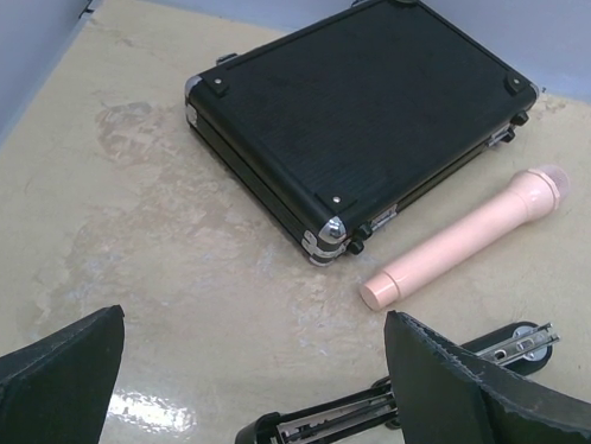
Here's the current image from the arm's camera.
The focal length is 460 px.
Question: Now find how far the spot at x=307, y=213 is from the spot at x=410, y=413.
(A) 248 mm
(B) 352 mm
Answer: A

Question: Can you tell if the spot at x=264, y=156 is more than 180 mm away from the camera?
(A) Yes
(B) No
Answer: A

Question: What's the extra depth of the spot at x=347, y=365 beyond the spot at x=410, y=413?
(A) 80 mm
(B) 237 mm
(C) 115 mm
(D) 165 mm
Answer: B

Question: I need the actual distance from the spot at x=0, y=391 to the spot at x=347, y=365, not the on-screen one.
(A) 305 mm
(B) 551 mm
Answer: A

